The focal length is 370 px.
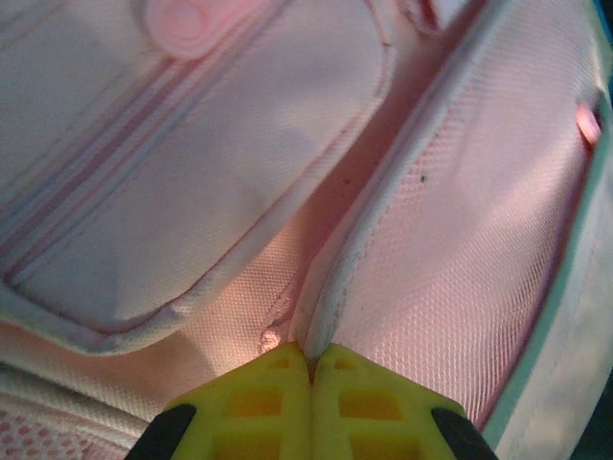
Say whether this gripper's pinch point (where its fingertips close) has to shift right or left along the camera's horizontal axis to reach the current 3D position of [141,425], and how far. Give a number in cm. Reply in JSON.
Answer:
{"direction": "left", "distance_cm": 4.4}

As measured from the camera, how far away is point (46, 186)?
8.2 cm

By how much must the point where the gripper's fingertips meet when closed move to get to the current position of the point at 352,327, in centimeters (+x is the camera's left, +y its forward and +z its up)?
(-1.2, 1.0, 0.7)

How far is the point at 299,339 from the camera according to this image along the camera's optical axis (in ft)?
0.29

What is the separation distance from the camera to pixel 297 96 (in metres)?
0.10

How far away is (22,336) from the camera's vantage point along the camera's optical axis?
0.08 metres

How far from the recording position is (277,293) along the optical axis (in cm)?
10.9

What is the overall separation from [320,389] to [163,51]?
85 mm

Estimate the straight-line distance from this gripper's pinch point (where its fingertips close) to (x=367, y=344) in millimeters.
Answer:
21

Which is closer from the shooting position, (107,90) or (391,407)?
(391,407)

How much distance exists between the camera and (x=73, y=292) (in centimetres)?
8.3

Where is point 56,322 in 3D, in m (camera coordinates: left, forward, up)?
(0.055, 0.080, -0.020)

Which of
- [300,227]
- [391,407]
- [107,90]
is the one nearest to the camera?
[391,407]

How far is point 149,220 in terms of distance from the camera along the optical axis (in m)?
0.09

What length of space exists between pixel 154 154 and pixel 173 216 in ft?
0.05

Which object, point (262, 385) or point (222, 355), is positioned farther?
point (222, 355)

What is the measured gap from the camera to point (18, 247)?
79mm

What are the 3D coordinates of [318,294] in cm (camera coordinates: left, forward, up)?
(-0.3, 9.2, -1.6)

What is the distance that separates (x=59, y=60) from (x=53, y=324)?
0.194 ft

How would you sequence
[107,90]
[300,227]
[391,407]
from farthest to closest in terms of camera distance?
1. [300,227]
2. [107,90]
3. [391,407]

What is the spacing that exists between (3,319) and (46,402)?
24 mm

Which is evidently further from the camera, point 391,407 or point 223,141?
point 223,141

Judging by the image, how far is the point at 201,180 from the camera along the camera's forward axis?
0.10m

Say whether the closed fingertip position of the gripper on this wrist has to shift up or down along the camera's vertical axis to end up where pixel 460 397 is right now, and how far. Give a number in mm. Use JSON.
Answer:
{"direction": "down", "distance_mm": 23}

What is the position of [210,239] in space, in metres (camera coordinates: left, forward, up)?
(0.025, 0.096, -0.002)

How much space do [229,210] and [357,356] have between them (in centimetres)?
4.8
